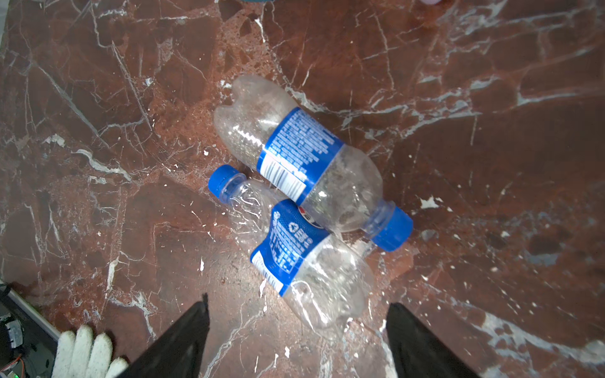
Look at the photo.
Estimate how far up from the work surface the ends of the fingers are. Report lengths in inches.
3.9
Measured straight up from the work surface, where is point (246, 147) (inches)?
2.5
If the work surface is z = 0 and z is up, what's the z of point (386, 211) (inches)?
1.2
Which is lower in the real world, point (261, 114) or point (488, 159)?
point (488, 159)
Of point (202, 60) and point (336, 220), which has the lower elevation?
point (202, 60)
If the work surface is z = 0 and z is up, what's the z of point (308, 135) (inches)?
2.3
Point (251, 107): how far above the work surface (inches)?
2.7
